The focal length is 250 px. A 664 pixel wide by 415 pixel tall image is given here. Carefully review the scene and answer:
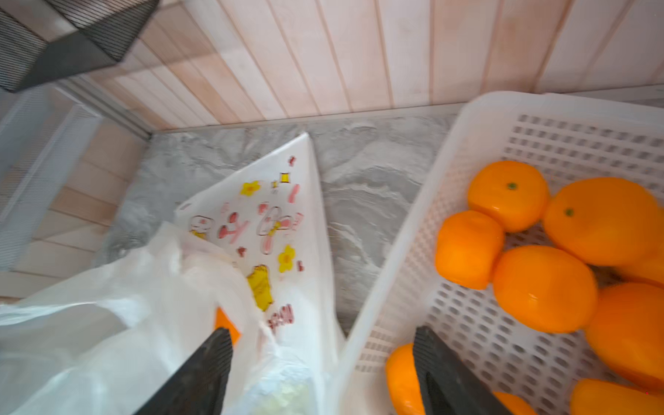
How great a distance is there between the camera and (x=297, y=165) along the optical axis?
1.478 ft

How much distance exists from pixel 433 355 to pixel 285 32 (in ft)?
1.441

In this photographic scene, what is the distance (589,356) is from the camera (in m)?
0.250

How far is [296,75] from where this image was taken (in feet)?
1.465

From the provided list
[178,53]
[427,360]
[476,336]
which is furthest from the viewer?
[178,53]

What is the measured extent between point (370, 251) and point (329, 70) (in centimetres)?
29.7

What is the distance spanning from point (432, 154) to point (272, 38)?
12.17 inches

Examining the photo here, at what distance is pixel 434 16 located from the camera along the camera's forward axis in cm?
31.6

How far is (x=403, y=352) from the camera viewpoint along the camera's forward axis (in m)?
0.264

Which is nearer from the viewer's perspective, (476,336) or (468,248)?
(468,248)

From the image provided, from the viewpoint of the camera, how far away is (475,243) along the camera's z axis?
0.253 m

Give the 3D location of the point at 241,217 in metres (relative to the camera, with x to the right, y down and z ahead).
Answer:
(-0.167, 0.017, 0.447)

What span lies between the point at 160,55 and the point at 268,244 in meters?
0.406

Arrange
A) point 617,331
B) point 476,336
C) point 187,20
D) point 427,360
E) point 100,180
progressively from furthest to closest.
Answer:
point 100,180, point 187,20, point 476,336, point 617,331, point 427,360

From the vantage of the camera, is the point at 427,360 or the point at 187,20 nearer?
the point at 427,360

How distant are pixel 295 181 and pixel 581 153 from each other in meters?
0.367

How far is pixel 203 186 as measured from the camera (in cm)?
54.8

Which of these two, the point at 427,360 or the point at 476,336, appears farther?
the point at 476,336

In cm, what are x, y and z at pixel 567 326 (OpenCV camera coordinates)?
(20.0, 9.4, 22.1)

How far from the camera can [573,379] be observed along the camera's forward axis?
247 mm

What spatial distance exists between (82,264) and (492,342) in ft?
2.828

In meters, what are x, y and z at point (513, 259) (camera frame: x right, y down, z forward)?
(0.173, 0.046, 0.245)

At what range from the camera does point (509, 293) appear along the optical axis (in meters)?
0.240
